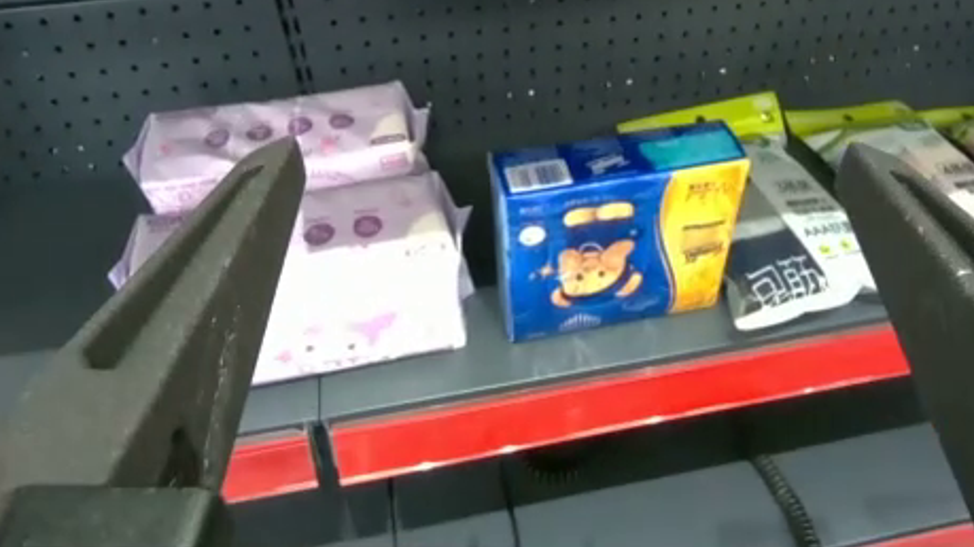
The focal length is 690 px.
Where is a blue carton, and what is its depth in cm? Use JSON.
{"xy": [620, 234], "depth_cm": 45.3}
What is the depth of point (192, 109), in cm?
60.4
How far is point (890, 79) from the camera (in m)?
0.714
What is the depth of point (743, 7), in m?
0.636
